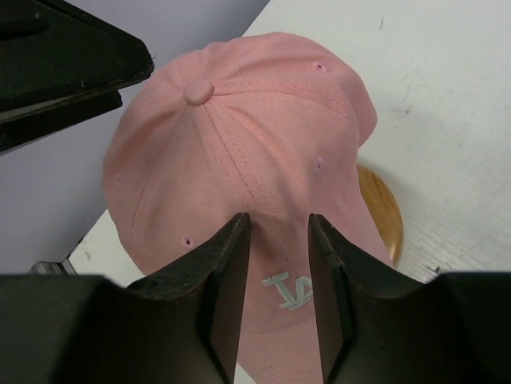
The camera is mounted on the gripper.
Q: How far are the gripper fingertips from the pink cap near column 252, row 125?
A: Roughly 4.0 cm.
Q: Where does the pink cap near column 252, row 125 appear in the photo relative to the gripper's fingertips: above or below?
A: Above.
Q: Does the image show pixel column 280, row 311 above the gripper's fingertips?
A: No.
